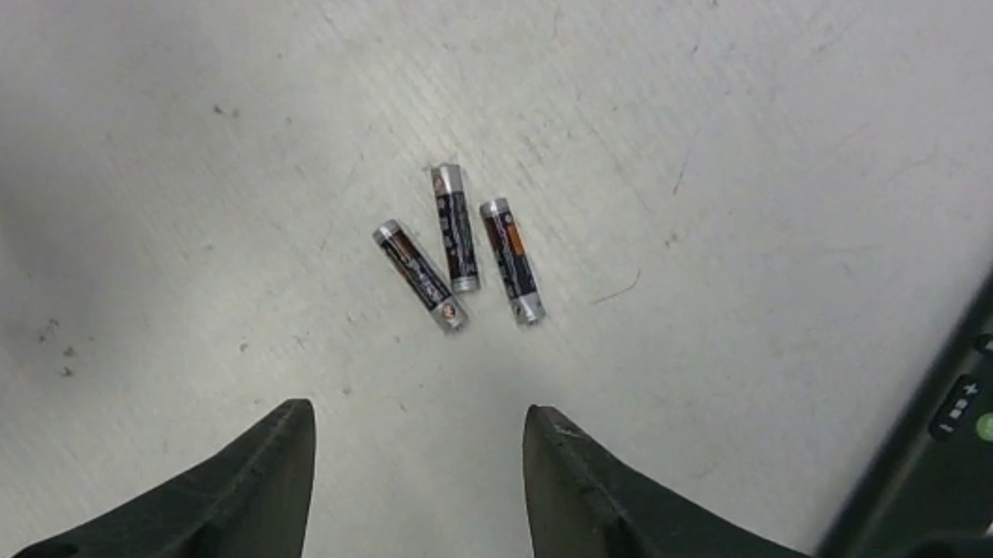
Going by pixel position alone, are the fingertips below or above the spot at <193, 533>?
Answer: above
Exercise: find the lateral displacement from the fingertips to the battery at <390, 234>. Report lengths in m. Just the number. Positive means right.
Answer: -0.010
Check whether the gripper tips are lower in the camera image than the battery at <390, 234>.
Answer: yes
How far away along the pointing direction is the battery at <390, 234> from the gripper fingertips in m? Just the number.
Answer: 0.100
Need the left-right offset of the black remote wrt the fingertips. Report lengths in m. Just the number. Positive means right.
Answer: 0.166
